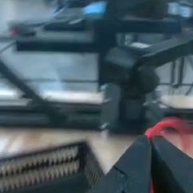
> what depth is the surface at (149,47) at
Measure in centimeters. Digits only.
47.7
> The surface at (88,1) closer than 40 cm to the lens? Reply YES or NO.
YES
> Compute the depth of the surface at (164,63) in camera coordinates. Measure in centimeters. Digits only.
49.8
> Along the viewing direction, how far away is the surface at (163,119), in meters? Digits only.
0.513
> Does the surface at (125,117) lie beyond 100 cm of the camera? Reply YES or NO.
NO
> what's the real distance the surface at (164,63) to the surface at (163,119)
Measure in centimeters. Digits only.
11.2
